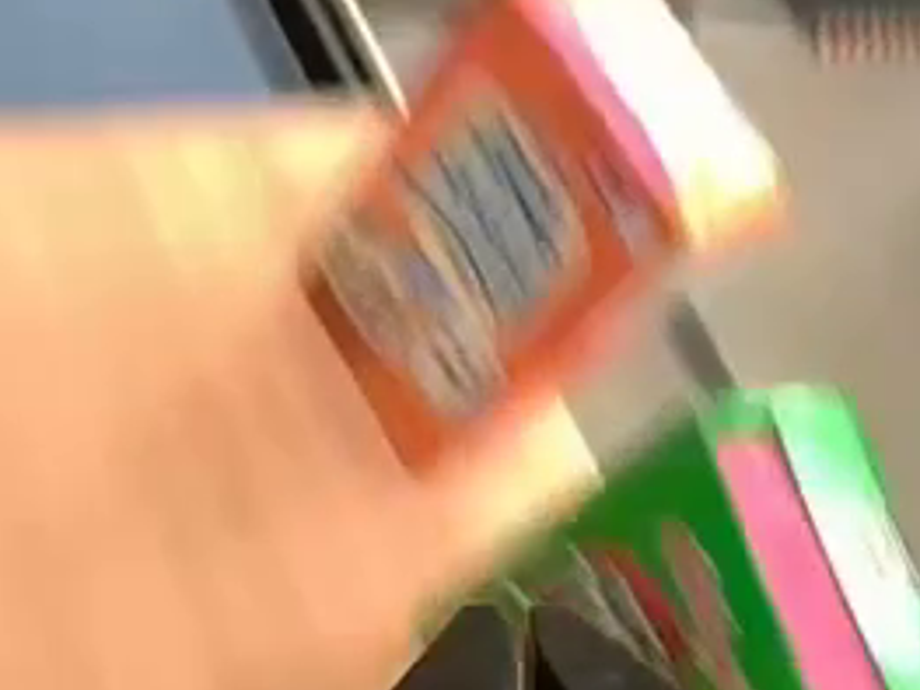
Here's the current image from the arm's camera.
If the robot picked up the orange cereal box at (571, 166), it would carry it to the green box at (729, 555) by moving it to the right in the frame.
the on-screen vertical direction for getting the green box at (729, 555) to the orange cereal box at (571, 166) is up
